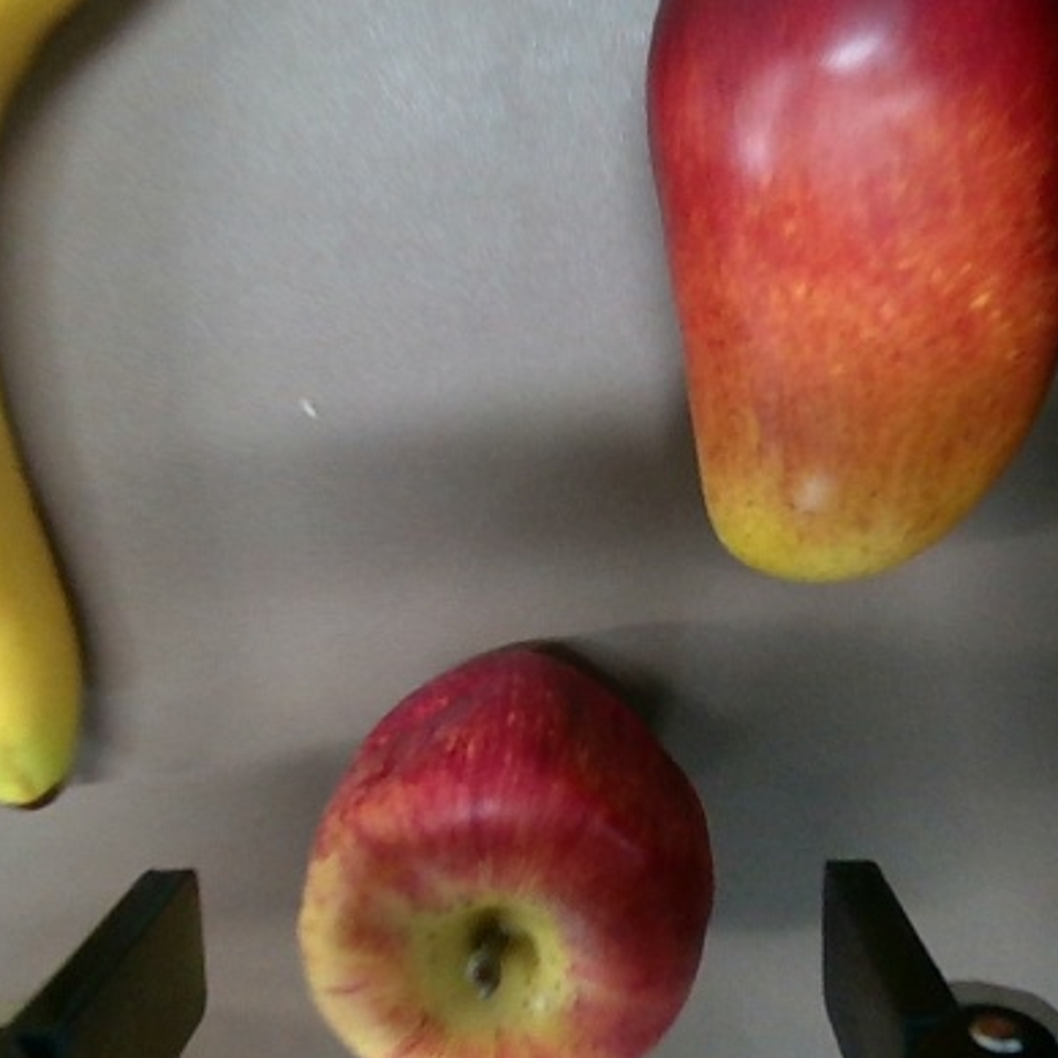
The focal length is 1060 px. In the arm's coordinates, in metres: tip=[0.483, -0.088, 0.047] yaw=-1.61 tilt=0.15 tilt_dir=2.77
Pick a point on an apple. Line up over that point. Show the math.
Apple: at (507, 885)
Spot straight below the gripper: (519, 889)
Gap right in the picture ≈ -0.002 m
Gap up in the picture ≈ 0.003 m
Picture right, in the arm's axes = (cos(yaw), sin(yaw)) = (cos(-1.61), sin(-1.61)) = (-0.039, -0.999)
Picture up, in the arm's axes = (-sin(yaw), cos(yaw)) = (0.999, -0.039)
Move = gap right × picture right + gap up × picture up = -0.002 × (-0.039, -0.999) + 0.003 × (0.999, -0.039) = (0.003, 0.002) m
New position = tip + move = (0.483, -0.088) + (0.003, 0.002) = (0.486, -0.086) m
Length of the move = √(0.003² + 0.002²) = 0.004 m
Lined up before the move (within 0.02 m)? 0.004 < 0.02, so yes
